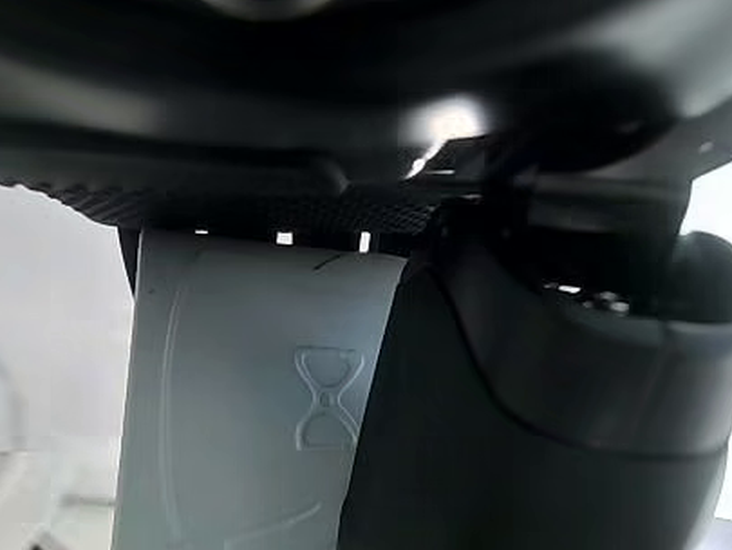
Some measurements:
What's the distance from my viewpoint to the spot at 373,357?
3.7 in
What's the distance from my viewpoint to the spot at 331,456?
3.6 in
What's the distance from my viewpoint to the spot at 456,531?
2.5 in
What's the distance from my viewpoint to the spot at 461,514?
2.5 in
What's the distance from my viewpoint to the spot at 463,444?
2.5 in
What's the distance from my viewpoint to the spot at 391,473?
2.8 in
